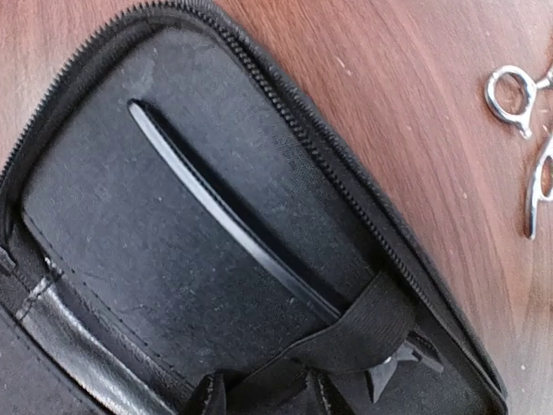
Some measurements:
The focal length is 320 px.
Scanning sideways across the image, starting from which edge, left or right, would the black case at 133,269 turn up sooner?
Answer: left
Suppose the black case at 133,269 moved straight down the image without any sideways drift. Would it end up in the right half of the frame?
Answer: no
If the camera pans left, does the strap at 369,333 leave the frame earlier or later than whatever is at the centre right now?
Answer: earlier
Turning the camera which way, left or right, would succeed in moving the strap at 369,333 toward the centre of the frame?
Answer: right
